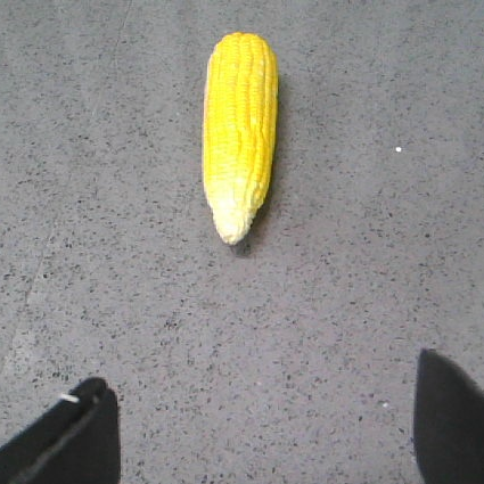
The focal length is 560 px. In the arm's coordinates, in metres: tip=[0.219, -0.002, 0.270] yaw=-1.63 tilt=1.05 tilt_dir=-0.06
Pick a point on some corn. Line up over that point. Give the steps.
Corn: at (242, 90)
Spot straight below the gripper: below the image
Error right in the image ~ -0.016 m
Error up in the image ~ 0.274 m
Image right, in the arm's axes = (cos(yaw), sin(yaw)) = (cos(-1.63), sin(-1.63)) = (-0.059, -0.998)
Image up, in the arm's axes = (-sin(yaw), cos(yaw)) = (0.998, -0.059)
Move = error right * image right + error up * image up = -0.016 * (-0.059, -0.998) + 0.274 * (0.998, -0.059) = (0.274, 0.000) m
Goal = tip + move = (0.219, -0.002) + (0.274, 0.000) = (0.493, -0.002) m
Length of the move = sqrt(0.274**2 + 0.000**2) = 0.274 m
Already lined up (within 0.02 m)? 0.274 >= 0.02, so no
